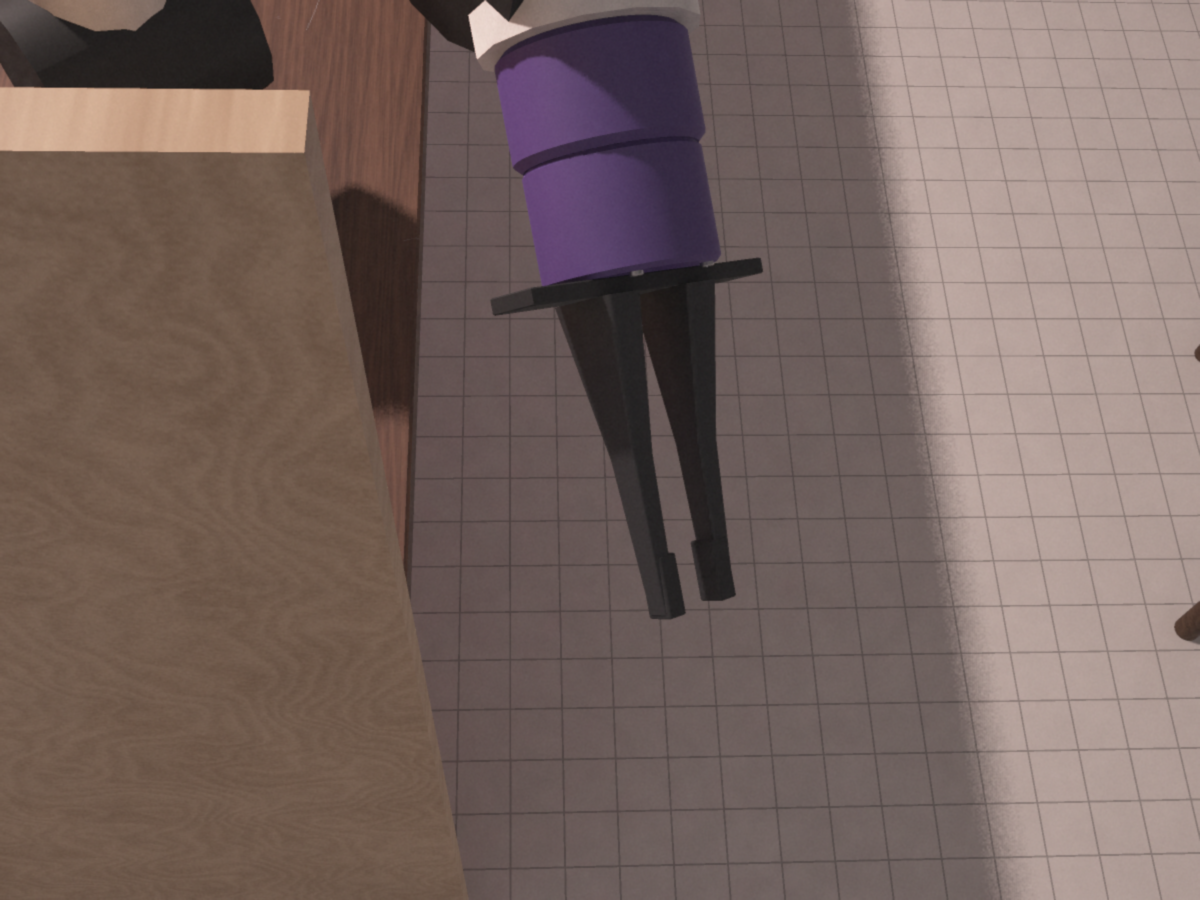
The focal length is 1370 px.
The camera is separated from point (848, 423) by 166 centimetres.
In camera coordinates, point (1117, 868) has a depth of 142 centimetres.
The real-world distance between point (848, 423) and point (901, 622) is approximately 26 centimetres.
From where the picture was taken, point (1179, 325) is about 175 centimetres away.
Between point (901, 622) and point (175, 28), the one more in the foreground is point (175, 28).
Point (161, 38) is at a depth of 69 centimetres.
